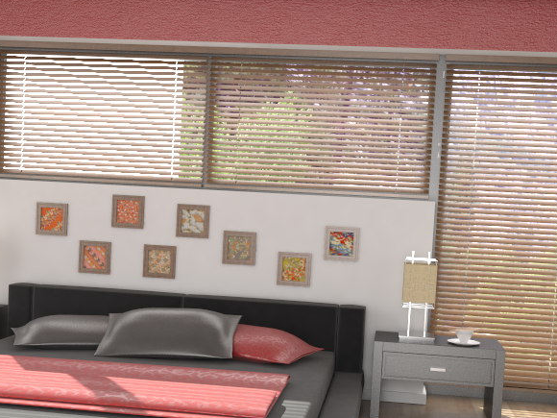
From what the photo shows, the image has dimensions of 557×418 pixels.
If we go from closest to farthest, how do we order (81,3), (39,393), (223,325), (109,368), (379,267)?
(39,393) → (109,368) → (223,325) → (379,267) → (81,3)

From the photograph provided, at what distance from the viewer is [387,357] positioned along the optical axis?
15.0 ft

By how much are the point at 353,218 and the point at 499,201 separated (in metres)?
0.93

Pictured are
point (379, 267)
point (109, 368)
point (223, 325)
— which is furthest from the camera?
point (379, 267)

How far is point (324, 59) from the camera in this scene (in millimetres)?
5381

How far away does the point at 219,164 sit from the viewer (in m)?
5.44

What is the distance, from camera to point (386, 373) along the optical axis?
15.1 feet

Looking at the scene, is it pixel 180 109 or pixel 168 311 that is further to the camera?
pixel 180 109

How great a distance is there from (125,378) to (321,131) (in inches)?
88.3

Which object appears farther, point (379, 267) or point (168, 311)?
point (379, 267)

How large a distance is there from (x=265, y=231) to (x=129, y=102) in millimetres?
1298

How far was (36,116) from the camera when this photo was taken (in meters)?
5.62

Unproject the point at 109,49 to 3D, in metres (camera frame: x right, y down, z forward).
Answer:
(-1.08, -1.01, 5.52)

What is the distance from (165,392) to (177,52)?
2747mm

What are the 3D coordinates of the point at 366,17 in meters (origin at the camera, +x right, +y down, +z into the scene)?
(0.52, -1.13, 5.14)

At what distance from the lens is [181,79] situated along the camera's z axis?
18.0 ft

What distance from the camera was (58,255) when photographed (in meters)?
5.30

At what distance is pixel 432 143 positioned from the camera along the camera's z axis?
529 cm

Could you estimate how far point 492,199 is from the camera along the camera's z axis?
522 centimetres

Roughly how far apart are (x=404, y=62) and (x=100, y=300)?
2350 millimetres

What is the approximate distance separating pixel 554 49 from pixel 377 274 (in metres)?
1.66

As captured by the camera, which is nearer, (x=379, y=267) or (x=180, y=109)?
(x=379, y=267)

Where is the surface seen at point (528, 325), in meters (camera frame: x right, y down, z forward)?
(1.53, 0.71, 5.17)
